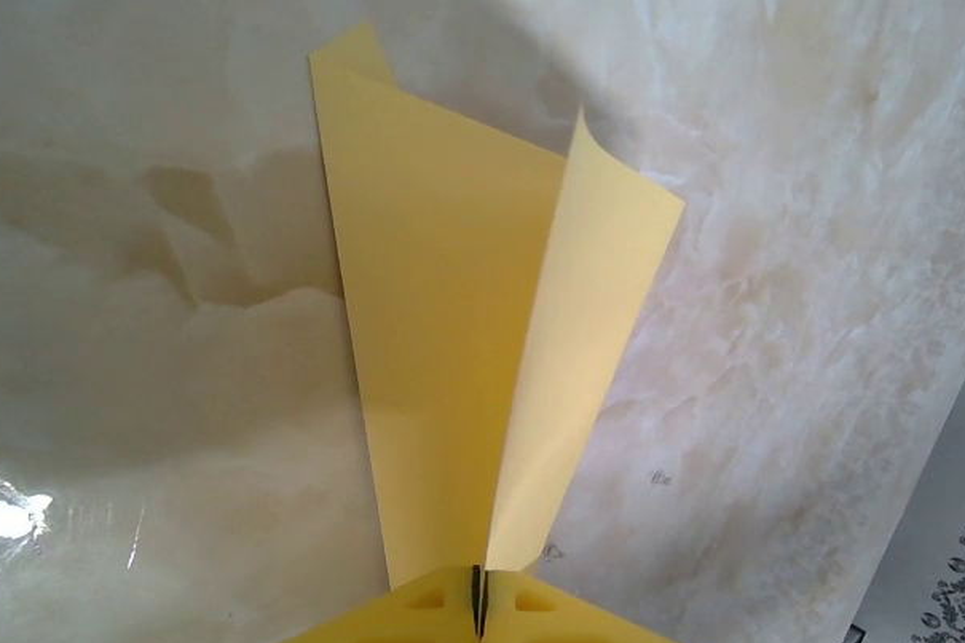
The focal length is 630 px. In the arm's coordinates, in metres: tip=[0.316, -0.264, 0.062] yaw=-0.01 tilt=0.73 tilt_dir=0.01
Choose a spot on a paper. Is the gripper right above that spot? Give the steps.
Paper: pixel (503, 257)
Where the gripper would land: (326, 469)
Error right in the picture ≈ 0.038 m
Error up in the picture ≈ 0.038 m
Picture right, in the arm's axes = (cos(yaw), sin(yaw)) = (cos(-0.01), sin(-0.01)) = (1.000, -0.010)
Picture up, in the arm's axes = (-sin(yaw), cos(yaw)) = (0.010, 1.000)
Move = error right × picture right + error up × picture up = 0.038 × (1.000, -0.010) + 0.038 × (0.010, 1.000) = (0.038, 0.038) m
New position = tip + move = (0.316, -0.264) + (0.038, 0.038) = (0.354, -0.226) m
Length of the move = √(0.038² + 0.038²) = 0.054 m
Lined up (within 0.02 m)? 0.054 ≥ 0.02, so no
